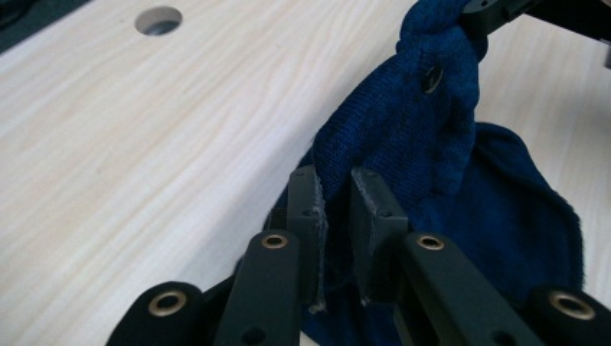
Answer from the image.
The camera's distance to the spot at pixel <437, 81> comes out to 5.8 in.
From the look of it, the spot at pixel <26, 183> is 9.4 in from the camera.
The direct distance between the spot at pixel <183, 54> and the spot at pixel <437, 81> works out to 10.2 in.
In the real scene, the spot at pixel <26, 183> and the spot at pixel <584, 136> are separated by 18.6 in, point to point.
